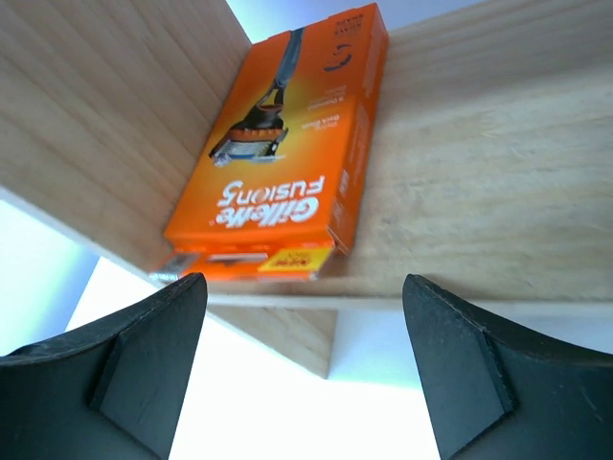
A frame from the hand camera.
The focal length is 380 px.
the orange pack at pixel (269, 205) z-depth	18.1 cm
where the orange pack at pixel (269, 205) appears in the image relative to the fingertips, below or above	Above
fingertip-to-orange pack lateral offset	Left: 1.4 cm
